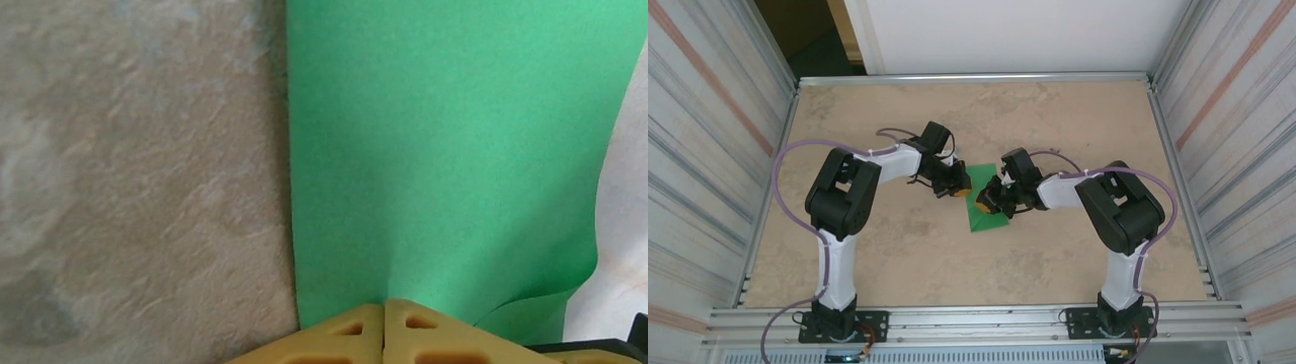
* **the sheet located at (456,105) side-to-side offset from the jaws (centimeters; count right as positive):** +1.3
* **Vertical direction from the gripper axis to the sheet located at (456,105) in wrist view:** up
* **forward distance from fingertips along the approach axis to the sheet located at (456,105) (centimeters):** 0.7
